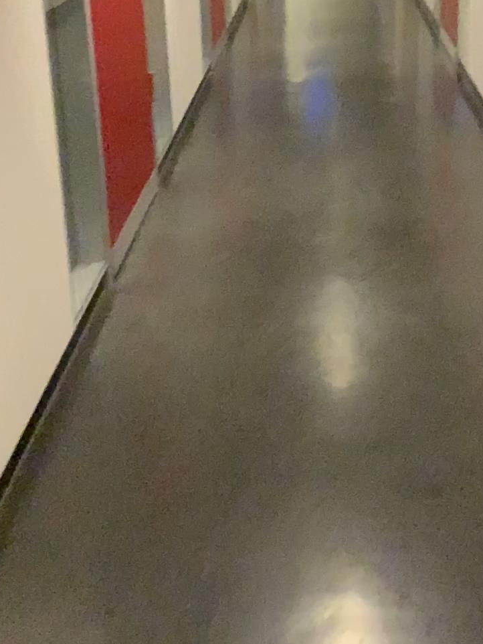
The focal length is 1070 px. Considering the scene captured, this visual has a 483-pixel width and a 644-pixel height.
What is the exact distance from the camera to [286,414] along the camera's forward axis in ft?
8.86

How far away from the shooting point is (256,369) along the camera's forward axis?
2917 millimetres

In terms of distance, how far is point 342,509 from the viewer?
91.9 inches

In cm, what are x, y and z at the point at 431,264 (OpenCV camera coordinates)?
(63, -19, 351)

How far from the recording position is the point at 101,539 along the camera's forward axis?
2.29m

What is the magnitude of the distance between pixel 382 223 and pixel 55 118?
1.44m

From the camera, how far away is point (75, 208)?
3.12m

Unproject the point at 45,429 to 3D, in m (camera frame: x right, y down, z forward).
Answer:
(-0.47, 0.26, 2.69)

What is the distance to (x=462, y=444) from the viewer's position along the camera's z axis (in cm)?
254

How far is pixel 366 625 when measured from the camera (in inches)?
79.0

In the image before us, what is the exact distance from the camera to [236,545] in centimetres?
225

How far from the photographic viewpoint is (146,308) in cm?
331

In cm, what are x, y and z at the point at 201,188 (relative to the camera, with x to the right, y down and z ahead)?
(-16, -54, 430)
